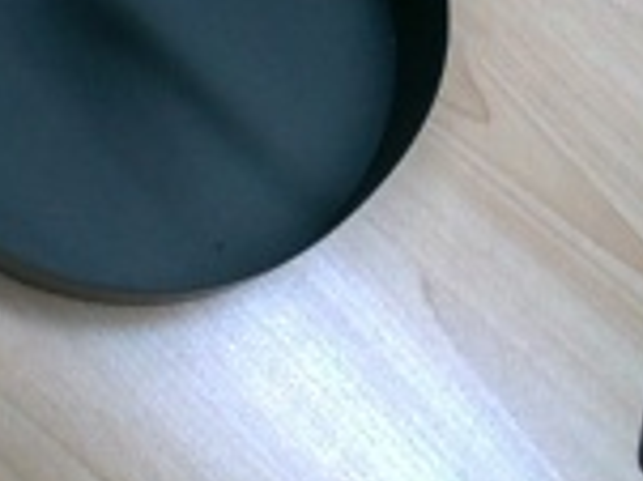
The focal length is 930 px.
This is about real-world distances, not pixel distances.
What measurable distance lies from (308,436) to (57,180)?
0.093 meters

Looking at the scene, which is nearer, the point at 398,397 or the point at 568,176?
the point at 398,397

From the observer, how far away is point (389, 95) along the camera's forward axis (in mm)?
271

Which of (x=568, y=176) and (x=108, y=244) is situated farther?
(x=568, y=176)

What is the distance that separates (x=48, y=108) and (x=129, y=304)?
58mm

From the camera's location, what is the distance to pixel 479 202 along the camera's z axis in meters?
0.275

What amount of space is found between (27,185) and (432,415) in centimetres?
12.3

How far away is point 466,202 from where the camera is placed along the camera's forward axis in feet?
0.899

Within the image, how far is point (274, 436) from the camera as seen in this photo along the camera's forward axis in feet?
0.794

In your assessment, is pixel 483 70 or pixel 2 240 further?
pixel 483 70

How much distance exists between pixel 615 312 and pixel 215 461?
12.1cm

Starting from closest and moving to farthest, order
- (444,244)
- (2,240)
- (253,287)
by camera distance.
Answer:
(2,240) → (253,287) → (444,244)

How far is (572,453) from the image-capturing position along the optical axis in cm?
26.8

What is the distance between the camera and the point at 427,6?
261mm

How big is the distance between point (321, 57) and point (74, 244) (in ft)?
0.290

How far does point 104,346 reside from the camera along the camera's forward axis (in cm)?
23.2

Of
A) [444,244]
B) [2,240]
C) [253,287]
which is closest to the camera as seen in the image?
[2,240]

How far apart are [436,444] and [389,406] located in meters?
0.016

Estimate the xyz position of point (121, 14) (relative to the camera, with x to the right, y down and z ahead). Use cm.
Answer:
(-5.5, -6.3, 25.1)

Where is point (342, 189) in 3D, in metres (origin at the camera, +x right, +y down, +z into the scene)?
(0.005, -0.014, 0.261)

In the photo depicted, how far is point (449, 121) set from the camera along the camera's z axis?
278 millimetres

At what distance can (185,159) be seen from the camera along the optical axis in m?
0.248

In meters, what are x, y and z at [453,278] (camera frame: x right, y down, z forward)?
(0.034, 0.010, 0.268)
